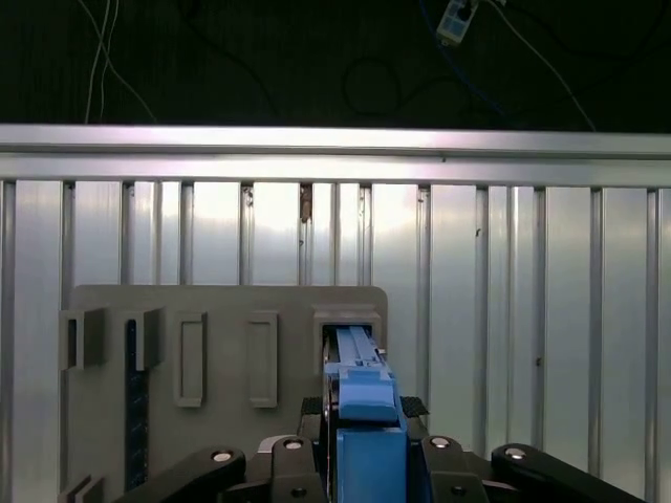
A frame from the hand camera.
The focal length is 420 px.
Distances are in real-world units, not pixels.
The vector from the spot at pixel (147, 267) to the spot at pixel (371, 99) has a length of 95.3 centimetres.
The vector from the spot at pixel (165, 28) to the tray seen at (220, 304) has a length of 111.0 centimetres.
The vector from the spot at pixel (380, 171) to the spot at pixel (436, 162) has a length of 3.9 centimetres.
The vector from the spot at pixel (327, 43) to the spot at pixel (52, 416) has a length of 107.7 centimetres.
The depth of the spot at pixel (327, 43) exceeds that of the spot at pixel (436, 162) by 81.5 centimetres.
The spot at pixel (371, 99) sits 110.1 centimetres from the camera.
